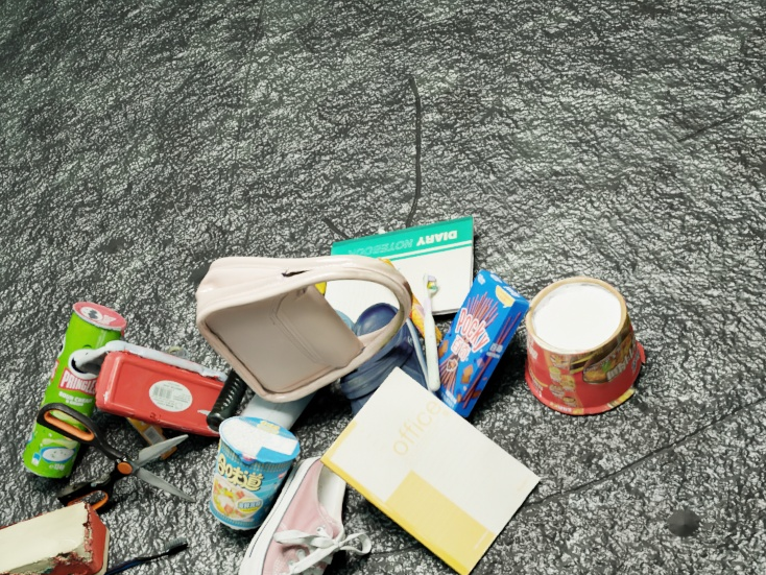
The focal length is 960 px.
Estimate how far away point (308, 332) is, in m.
1.050
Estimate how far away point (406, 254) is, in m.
1.292
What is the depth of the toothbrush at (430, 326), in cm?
118.1
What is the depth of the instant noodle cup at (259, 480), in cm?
114.0
